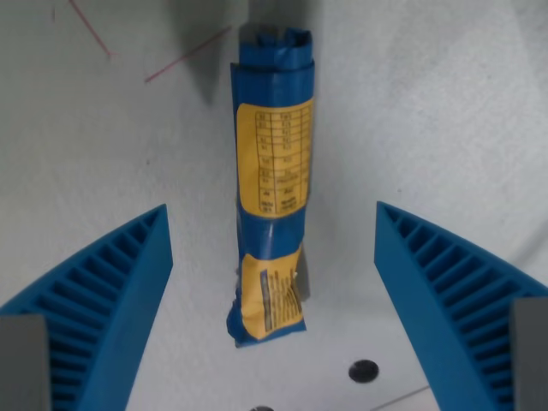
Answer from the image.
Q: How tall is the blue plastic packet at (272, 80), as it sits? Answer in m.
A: ~0.036 meters
